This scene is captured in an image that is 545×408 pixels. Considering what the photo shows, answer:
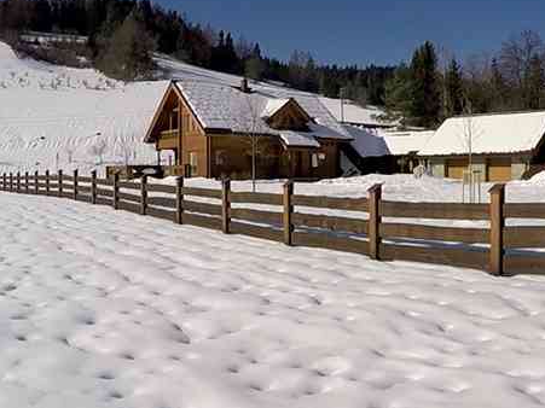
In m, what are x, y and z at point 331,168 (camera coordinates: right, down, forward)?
(4.32, -2.60, 42.00)

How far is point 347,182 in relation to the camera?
109 feet

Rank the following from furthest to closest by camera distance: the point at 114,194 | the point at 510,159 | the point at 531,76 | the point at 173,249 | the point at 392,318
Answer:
the point at 531,76 > the point at 510,159 > the point at 114,194 > the point at 173,249 > the point at 392,318

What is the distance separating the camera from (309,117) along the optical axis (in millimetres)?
41134

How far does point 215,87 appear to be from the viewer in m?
39.4

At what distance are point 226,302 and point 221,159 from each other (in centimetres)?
3022

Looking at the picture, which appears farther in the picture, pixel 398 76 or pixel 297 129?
pixel 398 76

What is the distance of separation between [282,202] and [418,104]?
57.7m

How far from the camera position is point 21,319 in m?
5.40

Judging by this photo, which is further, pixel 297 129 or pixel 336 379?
pixel 297 129

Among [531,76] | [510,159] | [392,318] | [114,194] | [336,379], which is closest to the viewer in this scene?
[336,379]

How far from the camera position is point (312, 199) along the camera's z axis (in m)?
9.11

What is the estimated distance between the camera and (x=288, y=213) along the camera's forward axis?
937 cm

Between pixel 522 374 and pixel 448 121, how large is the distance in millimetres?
37292

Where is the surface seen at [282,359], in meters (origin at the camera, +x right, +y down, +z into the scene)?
(0.08, 1.16, 4.39)

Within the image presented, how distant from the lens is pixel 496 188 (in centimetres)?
666

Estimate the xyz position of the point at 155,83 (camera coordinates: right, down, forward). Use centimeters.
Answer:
(-1457, -1508, 7355)

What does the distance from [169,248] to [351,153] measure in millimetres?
36672

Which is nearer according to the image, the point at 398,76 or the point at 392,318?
the point at 392,318

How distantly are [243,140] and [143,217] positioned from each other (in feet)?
74.2

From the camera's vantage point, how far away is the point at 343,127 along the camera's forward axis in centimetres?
4564

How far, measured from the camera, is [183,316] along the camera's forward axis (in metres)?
5.51

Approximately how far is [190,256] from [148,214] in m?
6.28
